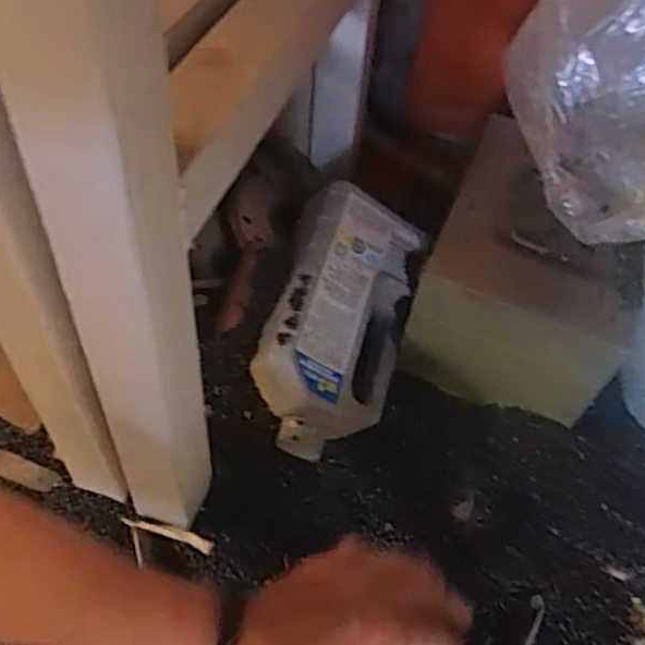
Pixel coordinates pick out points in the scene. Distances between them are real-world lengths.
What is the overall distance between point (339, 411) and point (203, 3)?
0.279 m

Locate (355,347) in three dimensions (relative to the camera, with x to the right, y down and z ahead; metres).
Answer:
(0.025, 0.018, 0.508)

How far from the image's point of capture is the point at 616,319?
47.0cm

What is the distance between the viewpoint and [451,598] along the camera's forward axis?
0.392 meters

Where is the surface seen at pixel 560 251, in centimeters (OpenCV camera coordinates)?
(17.8, -5.3, 50.5)

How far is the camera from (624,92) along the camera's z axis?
1.521 feet

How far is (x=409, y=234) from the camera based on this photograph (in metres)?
0.566

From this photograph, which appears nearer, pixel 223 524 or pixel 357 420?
pixel 223 524

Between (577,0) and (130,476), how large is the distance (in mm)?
434

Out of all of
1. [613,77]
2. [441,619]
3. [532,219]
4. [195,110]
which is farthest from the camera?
[532,219]

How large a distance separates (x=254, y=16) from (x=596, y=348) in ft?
1.006

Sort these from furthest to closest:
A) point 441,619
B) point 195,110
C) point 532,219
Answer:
point 532,219 > point 441,619 > point 195,110

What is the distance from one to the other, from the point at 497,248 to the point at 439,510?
0.198m

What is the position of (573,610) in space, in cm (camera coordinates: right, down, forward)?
(16.8, 19.3, 45.3)

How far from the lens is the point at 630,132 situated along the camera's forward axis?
46.3 cm

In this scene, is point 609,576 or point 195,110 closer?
point 195,110

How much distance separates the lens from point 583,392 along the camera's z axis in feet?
1.634

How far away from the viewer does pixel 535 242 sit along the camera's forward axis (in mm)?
510

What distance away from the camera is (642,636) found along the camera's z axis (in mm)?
457

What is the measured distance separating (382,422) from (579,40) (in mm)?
305

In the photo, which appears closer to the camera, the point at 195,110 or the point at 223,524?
the point at 195,110

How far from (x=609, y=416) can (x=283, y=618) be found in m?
0.337

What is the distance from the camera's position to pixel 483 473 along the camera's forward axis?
0.517 metres
